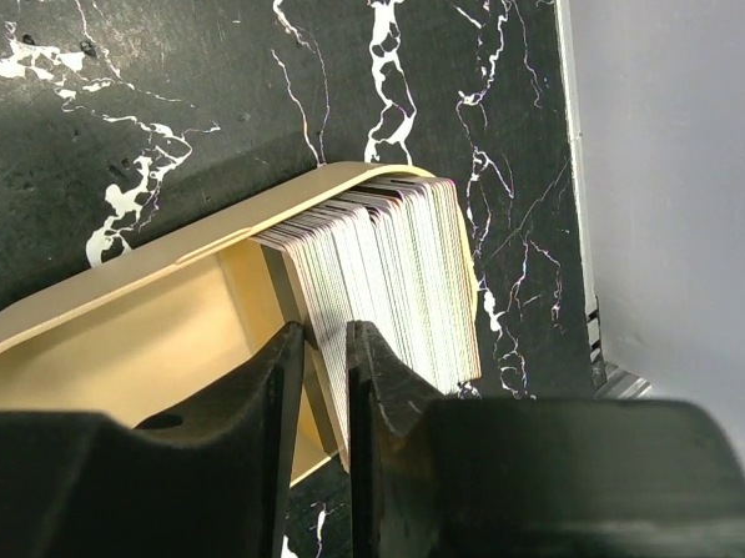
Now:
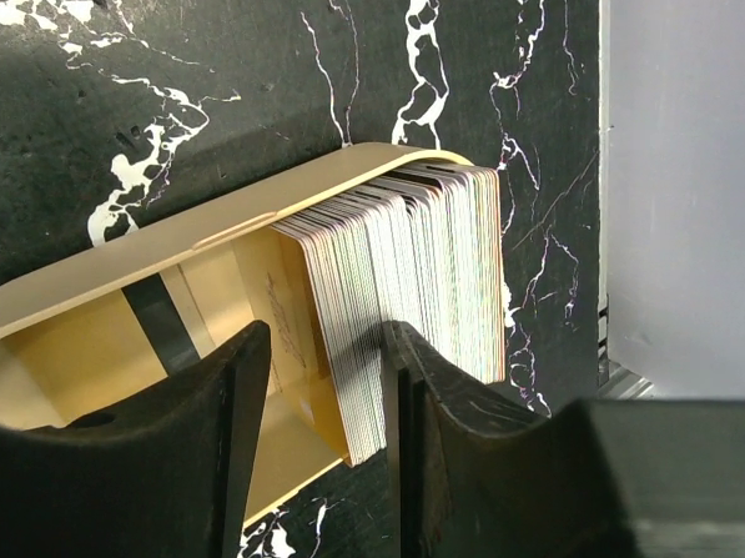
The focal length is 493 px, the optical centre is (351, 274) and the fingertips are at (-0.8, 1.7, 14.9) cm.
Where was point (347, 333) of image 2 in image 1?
[324, 333]
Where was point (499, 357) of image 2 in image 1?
[473, 357]
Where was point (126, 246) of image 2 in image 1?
[122, 264]
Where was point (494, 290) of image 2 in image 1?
[463, 292]
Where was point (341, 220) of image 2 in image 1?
[311, 230]
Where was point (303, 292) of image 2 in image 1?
[287, 297]
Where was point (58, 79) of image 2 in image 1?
[55, 121]
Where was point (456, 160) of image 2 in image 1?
[417, 173]
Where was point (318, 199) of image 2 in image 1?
[290, 213]
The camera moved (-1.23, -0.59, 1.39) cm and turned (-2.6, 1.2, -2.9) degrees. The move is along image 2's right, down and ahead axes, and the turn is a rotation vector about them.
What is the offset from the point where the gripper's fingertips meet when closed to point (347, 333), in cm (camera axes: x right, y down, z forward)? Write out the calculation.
In image 1: (324, 333)
Lens distortion: small
With the camera's turn undone = (324, 333) rotated by (2.6, -1.2, 2.9) degrees = (311, 309)
Disparity in x = 311 − 347 = -36 px
Pixels from centre = 311 − 351 = -40 px
Depth = (focal length × move right − pixels from centre × move ahead) / disparity = (493 × (-1.23) − (-40) × 1.39) / (-36) = (-606.39 − (-55.6)) / (-36) = -550.79 / (-36) = 15.3 cm
Right of the camera = (x − centre x) × depth / focal length = (347 − 351) × 15.3 / 493 = -0.1 cm
Down from the camera = (y − centre y) × depth / focal length = (333 − 274) × 15.3 / 493 = 1.8 cm
From the fingertips = (right, down, depth) − fingertips = (-0.1, 1.8, 15.3) − (-0.8, 1.7, 14.9) = (0.7, 0.1, 0.4) cm
Is that point where the fingertips would close? yes
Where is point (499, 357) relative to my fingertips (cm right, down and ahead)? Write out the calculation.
In image 1: (473, 357)
Lens distortion: small
With the camera's turn undone = (473, 357) rotated by (2.6, -1.2, 2.9) degrees = (458, 340)
Disparity in x = 458 − 499 = -41 px
Pixels from centre = 458 − 351 = 107 px
Depth = (focal length × move right − pixels from centre × move ahead) / disparity = (493 × (-1.23) − 107 × 1.39) / (-41) = (-606.39 − 148.73) / (-41) = -755.12 / (-41) = 18.4 cm
Right of the camera = (x − centre x) × depth / focal length = (499 − 351) × 18.4 / 493 = 5.5 cm
Down from the camera = (y − centre y) × depth / focal length = (357 − 274) × 18.4 / 493 = 3.1 cm
From the fingertips = (right, down, depth) − fingertips = (5.5, 3.1, 18.4) − (-0.8, 1.7, 14.9) = (6.3, 1.4, 3.5) cm
Is that point where the fingertips would close? no
